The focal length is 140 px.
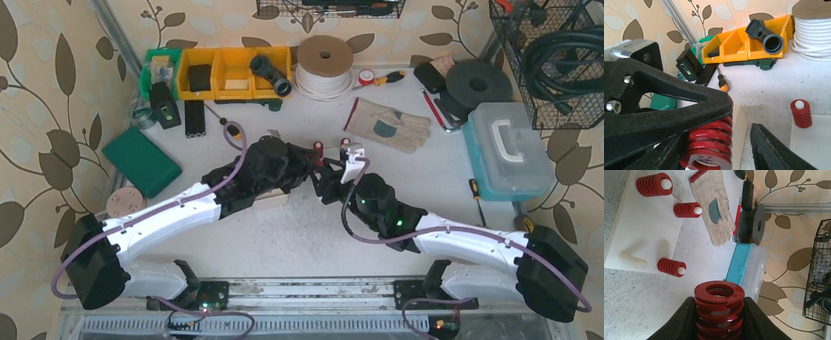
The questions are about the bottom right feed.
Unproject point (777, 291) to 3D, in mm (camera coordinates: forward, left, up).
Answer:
(664, -279, -165)

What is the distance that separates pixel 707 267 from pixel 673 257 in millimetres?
157

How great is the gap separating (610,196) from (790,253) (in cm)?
70.9

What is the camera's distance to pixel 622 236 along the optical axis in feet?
0.697

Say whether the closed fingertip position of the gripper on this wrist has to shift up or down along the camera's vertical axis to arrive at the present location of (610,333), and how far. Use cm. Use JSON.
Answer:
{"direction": "down", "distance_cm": 10.0}

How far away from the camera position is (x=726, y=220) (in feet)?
1.509

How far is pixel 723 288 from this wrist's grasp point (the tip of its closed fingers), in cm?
1.2

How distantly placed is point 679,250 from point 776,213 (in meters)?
0.647

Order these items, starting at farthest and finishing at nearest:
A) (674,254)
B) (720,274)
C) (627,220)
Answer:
(720,274) > (674,254) > (627,220)

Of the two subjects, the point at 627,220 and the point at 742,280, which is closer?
the point at 627,220

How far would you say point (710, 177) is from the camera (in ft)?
1.233

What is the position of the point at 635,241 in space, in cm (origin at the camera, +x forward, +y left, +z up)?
(23.0, 14.2, 2.6)

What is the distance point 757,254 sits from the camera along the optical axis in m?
0.592

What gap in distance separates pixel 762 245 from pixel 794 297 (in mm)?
303

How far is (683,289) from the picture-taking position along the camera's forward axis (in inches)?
14.88

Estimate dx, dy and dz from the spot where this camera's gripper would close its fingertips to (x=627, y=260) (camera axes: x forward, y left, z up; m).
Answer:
(0.107, 0.136, 0.029)

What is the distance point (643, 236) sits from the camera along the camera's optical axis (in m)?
0.242

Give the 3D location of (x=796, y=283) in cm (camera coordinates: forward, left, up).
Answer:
(63.5, -35.7, -12.2)

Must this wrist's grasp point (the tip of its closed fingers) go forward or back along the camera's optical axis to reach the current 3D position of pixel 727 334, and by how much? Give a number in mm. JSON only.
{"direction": "back", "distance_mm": 18}

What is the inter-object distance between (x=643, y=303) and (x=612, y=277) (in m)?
0.087

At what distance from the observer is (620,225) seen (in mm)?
208

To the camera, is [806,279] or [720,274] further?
[806,279]

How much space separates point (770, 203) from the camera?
0.766m

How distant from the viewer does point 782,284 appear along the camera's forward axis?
0.663 metres

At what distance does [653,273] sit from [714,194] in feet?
0.912

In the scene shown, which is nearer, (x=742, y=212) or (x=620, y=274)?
(x=620, y=274)

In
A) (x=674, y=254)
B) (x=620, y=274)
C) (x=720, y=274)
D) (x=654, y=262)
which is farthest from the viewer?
(x=720, y=274)
